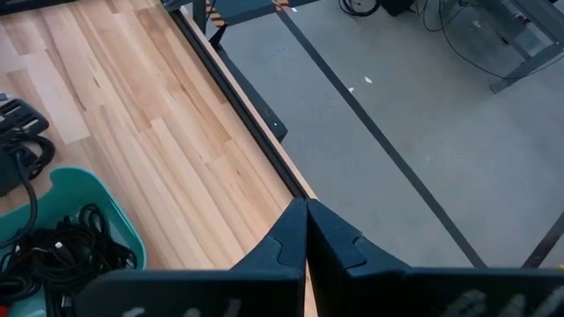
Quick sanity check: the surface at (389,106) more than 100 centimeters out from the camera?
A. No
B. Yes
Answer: B
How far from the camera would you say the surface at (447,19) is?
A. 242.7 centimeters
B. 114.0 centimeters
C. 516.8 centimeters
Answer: A
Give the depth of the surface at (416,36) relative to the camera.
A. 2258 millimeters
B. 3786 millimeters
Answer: A
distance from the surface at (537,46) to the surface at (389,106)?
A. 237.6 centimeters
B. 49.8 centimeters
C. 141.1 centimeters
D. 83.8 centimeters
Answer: C
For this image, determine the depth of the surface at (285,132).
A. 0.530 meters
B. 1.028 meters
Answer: B
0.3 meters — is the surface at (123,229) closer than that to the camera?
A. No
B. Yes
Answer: A
